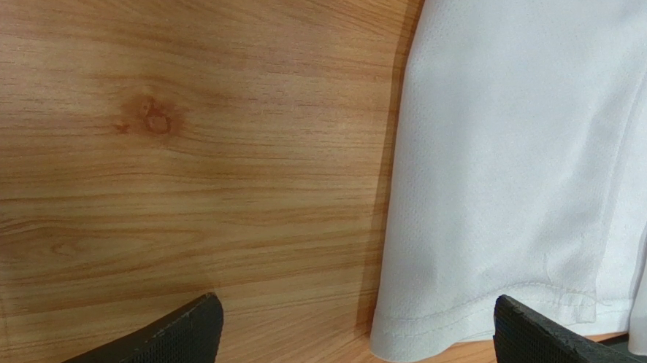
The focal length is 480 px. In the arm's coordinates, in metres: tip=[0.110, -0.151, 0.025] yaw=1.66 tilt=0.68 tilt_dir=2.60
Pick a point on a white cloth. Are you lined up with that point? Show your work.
White cloth: at (606, 94)
Spot straight below the gripper: (328, 279)
Gap right in the image ≈ 0.125 m
Gap up in the image ≈ 0.063 m
Image right, in the arm's axes = (cos(yaw), sin(yaw)) = (cos(1.66), sin(1.66)) = (-0.089, 0.996)
Image up, in the arm's axes = (-sin(yaw), cos(yaw)) = (-0.996, -0.089)
Move = gap right × image right + gap up × image up = 0.125 × (-0.089, 0.996) + 0.063 × (-0.996, -0.089) = (-0.074, 0.119) m
New position = tip + move = (0.110, -0.151) + (-0.074, 0.119) = (0.036, -0.032) m
Length of the move = √((-0.074)² + 0.119²) = 0.140 m
Lined up (within 0.02 m)? 0.140 ≥ 0.02, so no
